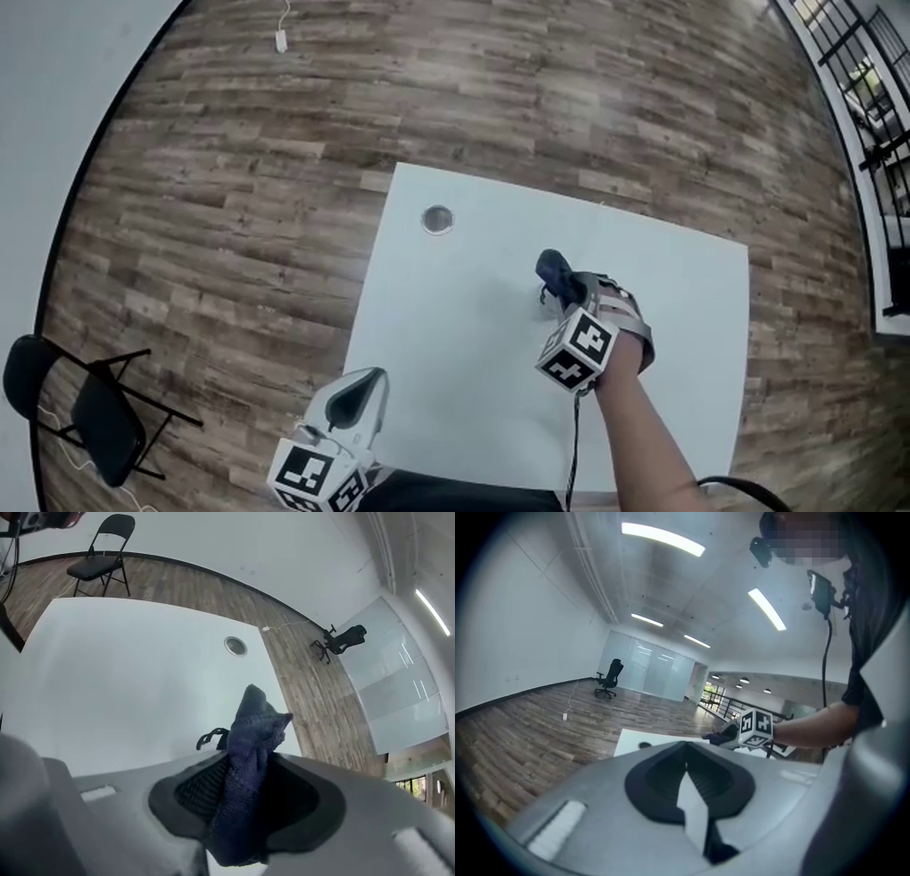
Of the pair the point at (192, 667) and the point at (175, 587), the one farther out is the point at (175, 587).
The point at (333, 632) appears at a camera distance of 3.3 m.
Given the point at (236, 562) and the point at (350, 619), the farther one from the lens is the point at (350, 619).
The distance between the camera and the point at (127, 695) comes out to 0.2 m.
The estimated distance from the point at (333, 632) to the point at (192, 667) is 5.0 m.
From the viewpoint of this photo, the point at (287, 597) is 2.4 m away.
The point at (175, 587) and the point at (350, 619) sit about 4.7 m from each other.
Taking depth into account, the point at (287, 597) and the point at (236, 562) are 1.4 m apart.
